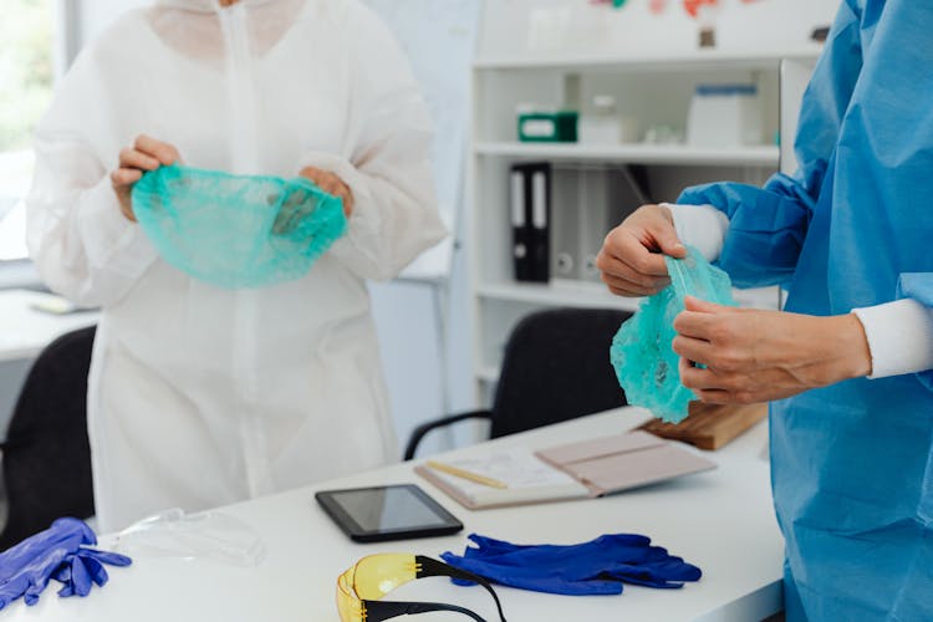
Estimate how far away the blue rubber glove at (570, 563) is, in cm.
136.3
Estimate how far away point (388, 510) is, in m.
1.548
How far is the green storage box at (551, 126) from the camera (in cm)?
347.1
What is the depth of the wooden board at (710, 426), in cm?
193.4
